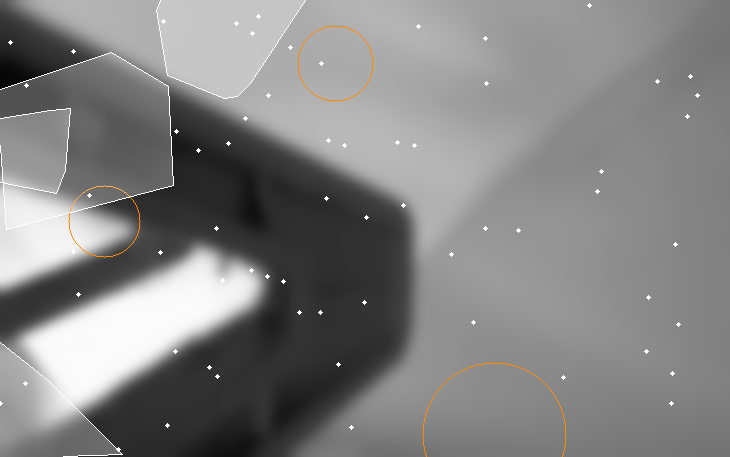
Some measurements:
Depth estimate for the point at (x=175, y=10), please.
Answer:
16.7cm
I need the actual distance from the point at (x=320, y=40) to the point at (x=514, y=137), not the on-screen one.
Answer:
6.2cm
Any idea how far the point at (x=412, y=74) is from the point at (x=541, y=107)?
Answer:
3.3cm
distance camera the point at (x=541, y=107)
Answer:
13.6cm
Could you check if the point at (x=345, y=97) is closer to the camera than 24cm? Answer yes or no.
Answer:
yes
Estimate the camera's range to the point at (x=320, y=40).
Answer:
15.3cm
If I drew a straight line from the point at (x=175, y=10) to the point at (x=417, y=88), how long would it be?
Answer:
9.2cm
